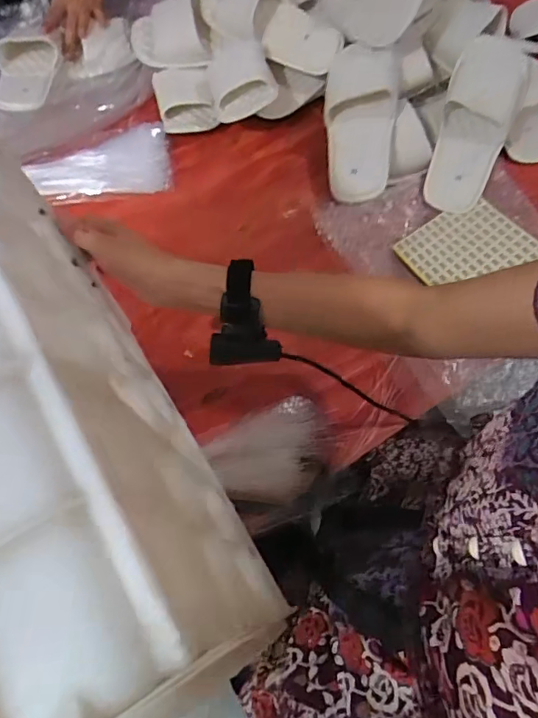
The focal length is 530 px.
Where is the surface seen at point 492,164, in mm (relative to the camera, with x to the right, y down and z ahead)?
(315, -275, 746)

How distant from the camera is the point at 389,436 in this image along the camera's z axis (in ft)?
2.078

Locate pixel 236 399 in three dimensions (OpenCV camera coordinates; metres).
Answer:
(-0.041, 0.052, 0.673)

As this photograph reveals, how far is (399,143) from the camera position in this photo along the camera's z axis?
2.432ft

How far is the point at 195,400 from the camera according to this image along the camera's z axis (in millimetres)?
671

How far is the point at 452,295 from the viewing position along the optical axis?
42.9 cm

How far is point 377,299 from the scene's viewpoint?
0.454m

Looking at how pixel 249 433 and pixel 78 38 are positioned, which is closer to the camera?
pixel 249 433

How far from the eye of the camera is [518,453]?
29.1 centimetres

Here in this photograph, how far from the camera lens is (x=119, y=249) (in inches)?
18.34

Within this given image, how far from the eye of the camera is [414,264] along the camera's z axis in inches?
28.14

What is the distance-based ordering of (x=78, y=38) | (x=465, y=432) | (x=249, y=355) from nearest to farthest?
(x=249, y=355), (x=465, y=432), (x=78, y=38)

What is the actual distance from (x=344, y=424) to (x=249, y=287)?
241 millimetres

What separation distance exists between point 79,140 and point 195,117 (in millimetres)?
191

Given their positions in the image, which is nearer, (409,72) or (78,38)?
(409,72)

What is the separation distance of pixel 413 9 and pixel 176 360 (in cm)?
61.6

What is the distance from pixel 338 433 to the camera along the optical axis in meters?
0.636

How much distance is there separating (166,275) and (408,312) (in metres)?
0.213

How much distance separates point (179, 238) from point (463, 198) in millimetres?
409

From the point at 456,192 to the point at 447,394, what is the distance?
30.1cm

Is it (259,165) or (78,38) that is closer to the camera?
(259,165)

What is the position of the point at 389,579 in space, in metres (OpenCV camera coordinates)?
(0.108, 0.197, 0.470)

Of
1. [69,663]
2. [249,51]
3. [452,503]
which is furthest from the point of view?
[249,51]
